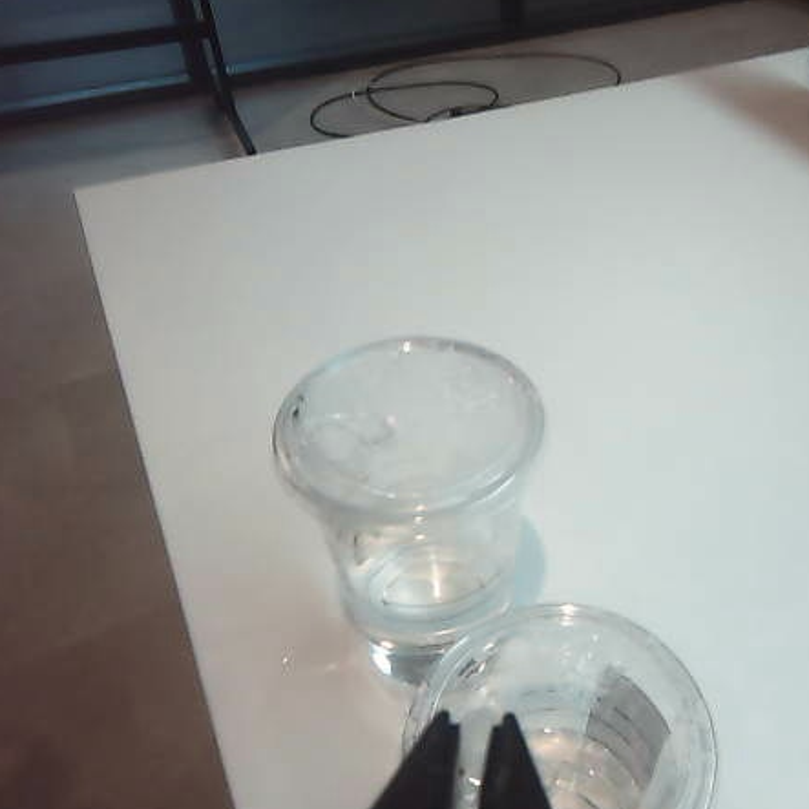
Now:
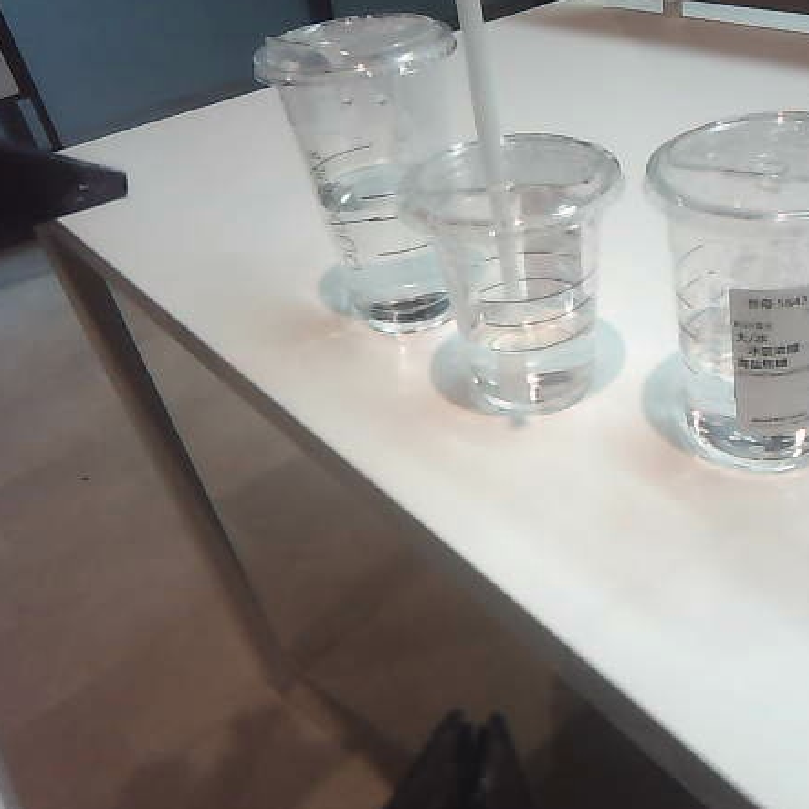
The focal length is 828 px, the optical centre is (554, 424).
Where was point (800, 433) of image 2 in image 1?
out of view
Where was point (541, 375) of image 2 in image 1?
out of view
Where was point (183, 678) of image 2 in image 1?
hidden
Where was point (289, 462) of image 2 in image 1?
hidden
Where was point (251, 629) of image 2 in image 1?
hidden
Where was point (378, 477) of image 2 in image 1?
out of view
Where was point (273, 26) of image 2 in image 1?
out of view
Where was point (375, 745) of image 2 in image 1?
hidden
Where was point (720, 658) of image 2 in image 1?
out of view
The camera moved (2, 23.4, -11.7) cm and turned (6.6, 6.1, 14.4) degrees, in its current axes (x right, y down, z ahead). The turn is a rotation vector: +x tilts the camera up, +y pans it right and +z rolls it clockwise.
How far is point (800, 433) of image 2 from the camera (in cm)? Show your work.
Match in image 1: out of view, so can't triangulate
Depth ≈ 33.9 cm
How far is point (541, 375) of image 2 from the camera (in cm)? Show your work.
Match in image 1: out of view, so can't triangulate
Depth ≈ 38.6 cm
